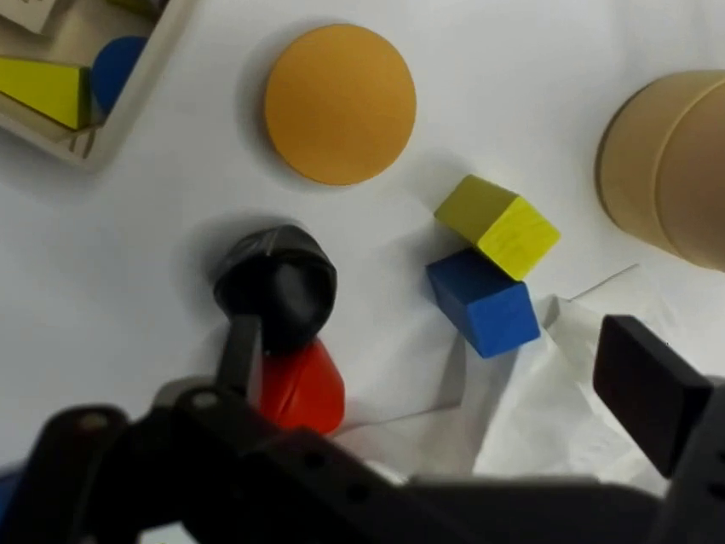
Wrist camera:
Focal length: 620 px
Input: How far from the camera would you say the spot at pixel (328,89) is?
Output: About 29.1 cm
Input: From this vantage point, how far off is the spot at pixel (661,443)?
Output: About 13.7 cm
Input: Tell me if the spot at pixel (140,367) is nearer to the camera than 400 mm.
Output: Yes
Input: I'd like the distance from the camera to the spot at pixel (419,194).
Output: About 33.7 cm
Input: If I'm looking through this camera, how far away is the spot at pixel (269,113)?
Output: About 28.8 cm
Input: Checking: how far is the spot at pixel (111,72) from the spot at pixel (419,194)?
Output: About 16.5 cm
